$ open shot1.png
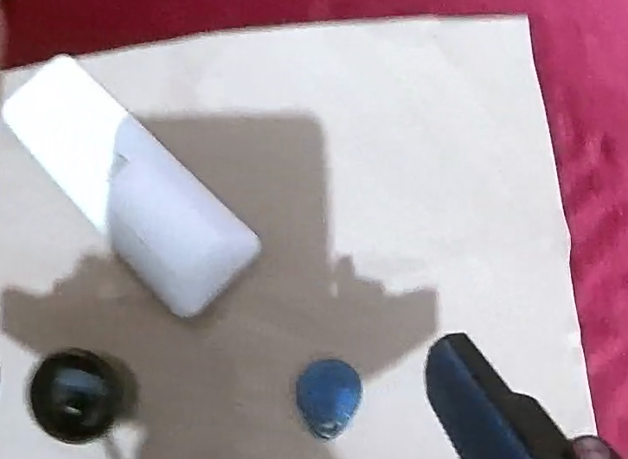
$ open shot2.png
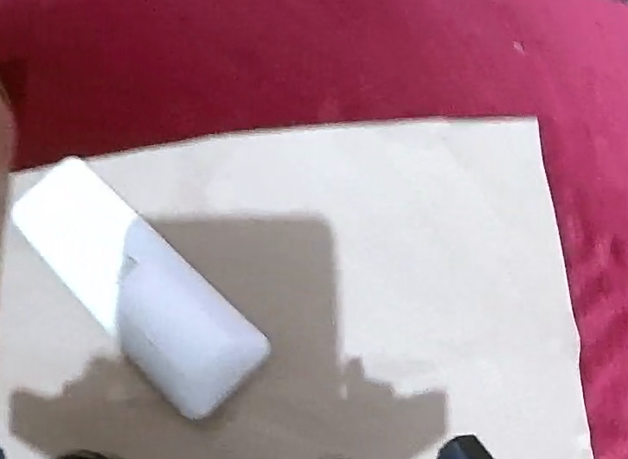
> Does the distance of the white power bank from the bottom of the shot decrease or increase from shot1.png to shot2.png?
Decrease
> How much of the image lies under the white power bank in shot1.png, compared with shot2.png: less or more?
More
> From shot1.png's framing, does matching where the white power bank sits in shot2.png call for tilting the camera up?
Yes
